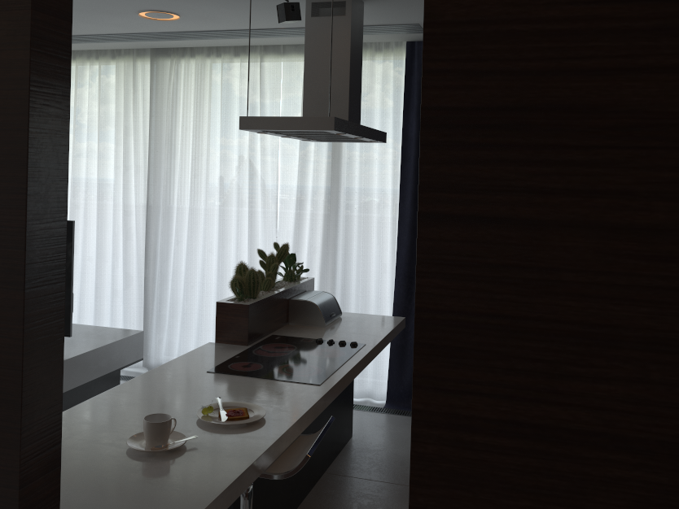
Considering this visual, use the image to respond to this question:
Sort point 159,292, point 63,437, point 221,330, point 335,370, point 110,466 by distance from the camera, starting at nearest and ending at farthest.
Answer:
point 110,466, point 63,437, point 335,370, point 221,330, point 159,292

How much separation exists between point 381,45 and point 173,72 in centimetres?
165

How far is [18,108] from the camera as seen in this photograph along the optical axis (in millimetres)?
1175

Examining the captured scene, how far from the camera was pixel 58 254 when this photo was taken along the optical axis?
1278mm

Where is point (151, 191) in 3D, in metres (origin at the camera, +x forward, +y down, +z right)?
(5.61, -0.50, -1.48)

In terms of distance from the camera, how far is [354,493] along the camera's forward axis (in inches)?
149

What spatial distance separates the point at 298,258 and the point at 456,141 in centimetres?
435

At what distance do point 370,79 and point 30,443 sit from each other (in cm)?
415

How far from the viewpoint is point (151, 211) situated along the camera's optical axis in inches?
222

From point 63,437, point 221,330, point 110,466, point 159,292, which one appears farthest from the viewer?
point 159,292

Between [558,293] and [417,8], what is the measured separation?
3259 millimetres

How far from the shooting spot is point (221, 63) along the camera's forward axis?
532 cm

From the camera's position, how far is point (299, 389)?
114 inches

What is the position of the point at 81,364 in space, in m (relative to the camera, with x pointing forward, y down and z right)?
(4.34, 0.65, -1.53)

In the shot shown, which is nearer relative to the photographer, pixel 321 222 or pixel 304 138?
pixel 304 138

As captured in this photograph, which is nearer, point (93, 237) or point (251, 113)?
point (251, 113)

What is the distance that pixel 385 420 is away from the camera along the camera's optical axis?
16.0ft

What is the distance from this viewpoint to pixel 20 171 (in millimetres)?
1185

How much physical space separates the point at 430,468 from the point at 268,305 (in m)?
2.81

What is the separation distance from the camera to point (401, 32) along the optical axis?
4.52 metres

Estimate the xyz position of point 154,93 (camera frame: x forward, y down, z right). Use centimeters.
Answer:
(553, -127, -146)

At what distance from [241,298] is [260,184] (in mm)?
1899
